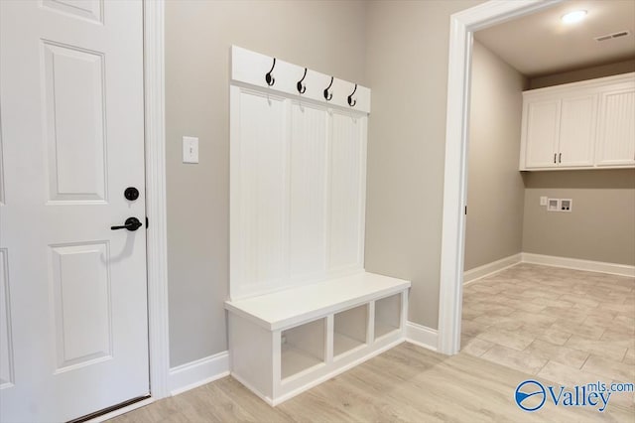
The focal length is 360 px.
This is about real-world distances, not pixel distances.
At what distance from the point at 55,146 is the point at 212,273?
0.91m

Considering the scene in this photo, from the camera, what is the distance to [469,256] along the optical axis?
4133mm

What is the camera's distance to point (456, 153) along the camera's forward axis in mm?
2232

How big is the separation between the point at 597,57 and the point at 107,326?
5.65 m

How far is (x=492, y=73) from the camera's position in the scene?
429 centimetres

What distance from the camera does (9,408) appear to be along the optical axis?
140 centimetres

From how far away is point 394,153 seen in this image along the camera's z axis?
2.58 meters

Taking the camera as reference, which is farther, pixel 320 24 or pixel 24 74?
pixel 320 24

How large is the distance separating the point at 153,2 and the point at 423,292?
7.39 ft

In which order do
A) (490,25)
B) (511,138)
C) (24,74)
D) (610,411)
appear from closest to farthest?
(24,74), (610,411), (490,25), (511,138)

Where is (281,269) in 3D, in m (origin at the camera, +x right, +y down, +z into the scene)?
(-0.23, 0.36, 2.24)

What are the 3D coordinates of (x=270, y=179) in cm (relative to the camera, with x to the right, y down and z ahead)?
(-28, -19, 215)

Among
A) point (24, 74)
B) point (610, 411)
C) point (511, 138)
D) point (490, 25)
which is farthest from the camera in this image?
point (511, 138)

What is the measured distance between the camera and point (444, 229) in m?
2.30

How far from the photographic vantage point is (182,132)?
1.79 metres

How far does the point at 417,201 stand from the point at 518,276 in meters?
2.87

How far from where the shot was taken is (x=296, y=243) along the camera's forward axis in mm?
2328

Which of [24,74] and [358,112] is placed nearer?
[24,74]

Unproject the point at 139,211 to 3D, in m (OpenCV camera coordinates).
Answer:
(-0.83, 0.00, 1.69)

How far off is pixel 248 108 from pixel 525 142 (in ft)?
14.8

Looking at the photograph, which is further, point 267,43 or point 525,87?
point 525,87

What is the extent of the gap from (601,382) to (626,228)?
3.49 metres

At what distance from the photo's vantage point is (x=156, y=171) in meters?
1.71
